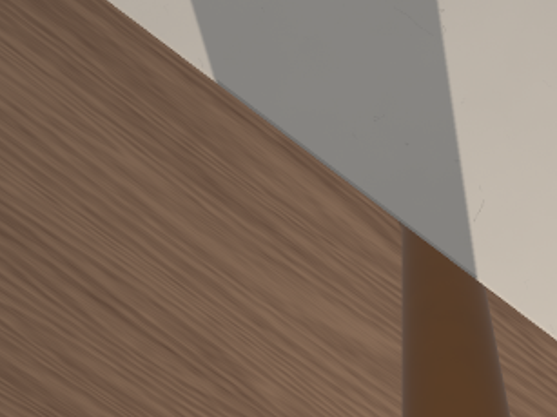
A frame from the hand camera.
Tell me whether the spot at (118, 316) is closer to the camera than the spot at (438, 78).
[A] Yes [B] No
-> [B] No
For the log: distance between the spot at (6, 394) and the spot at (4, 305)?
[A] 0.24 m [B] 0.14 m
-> [B] 0.14 m
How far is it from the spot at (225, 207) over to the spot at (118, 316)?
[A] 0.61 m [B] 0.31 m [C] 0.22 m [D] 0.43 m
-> [C] 0.22 m
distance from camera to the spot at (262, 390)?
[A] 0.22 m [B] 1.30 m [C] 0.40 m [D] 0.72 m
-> [B] 1.30 m
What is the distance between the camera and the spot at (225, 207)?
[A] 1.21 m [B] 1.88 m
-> [A] 1.21 m
